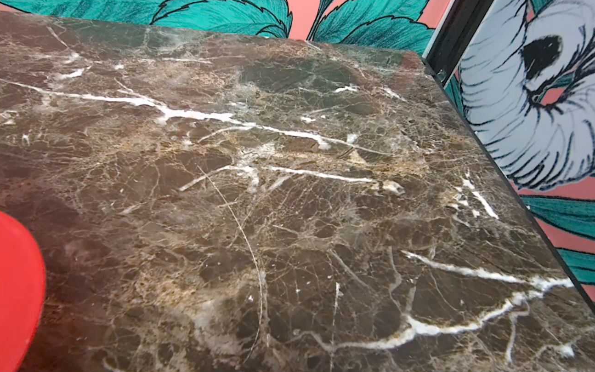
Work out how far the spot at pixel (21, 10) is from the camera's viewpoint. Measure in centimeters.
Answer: 34.5 centimeters.
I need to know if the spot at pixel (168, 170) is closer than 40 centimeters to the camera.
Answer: Yes.
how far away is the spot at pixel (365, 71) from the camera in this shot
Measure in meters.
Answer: 0.360 meters.
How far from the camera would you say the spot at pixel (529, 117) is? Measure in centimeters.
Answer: 34.6 centimeters.
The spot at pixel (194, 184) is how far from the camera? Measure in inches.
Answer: 8.4 inches.
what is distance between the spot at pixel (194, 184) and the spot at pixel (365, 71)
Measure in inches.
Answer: 9.3 inches.
